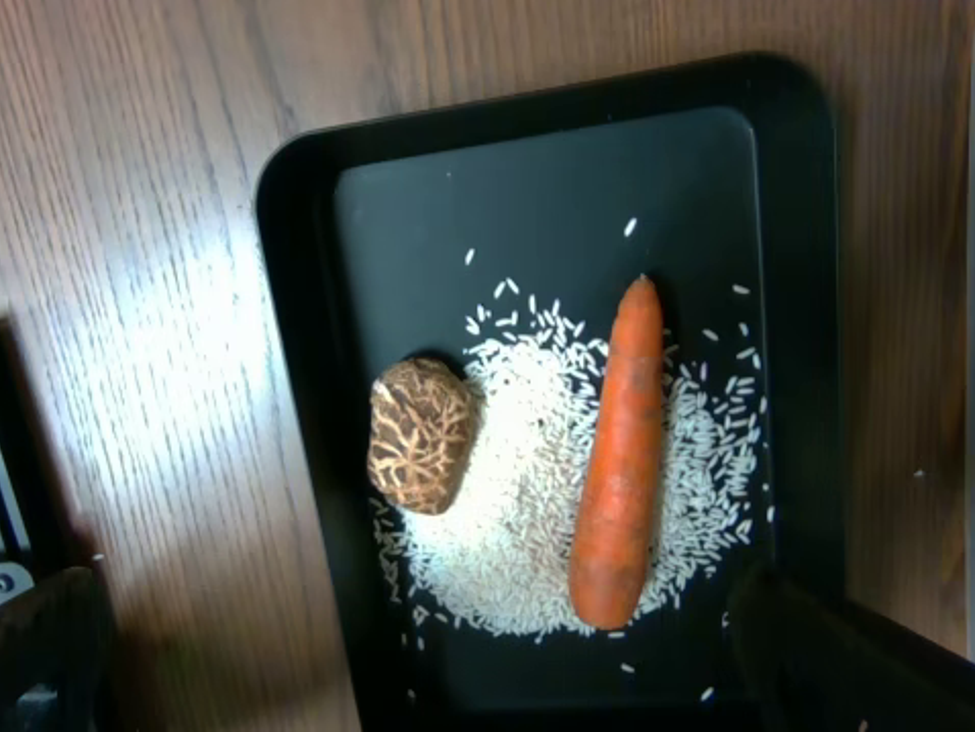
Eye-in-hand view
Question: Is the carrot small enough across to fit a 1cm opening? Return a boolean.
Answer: false

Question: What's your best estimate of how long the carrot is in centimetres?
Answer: It measures roughly 13.5cm.

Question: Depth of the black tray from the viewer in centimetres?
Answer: 23.7cm, roughly.

